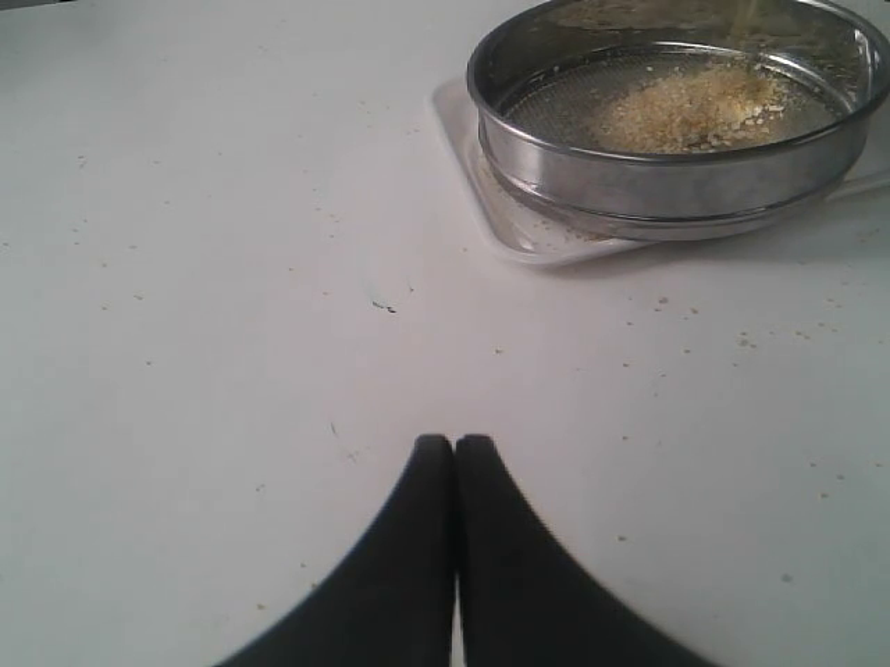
Which way must the sieve at (668,173) move to reach the white tray at (484,207), left or right? -> left
Based on this camera view, which vertical direction (up or down) moves the gripper toward the sieve at (668,173)? -> up
Would moving the gripper ahead by 630 mm leave its fingertips short of the white tray at (484,207)? Answer yes or no. -> no
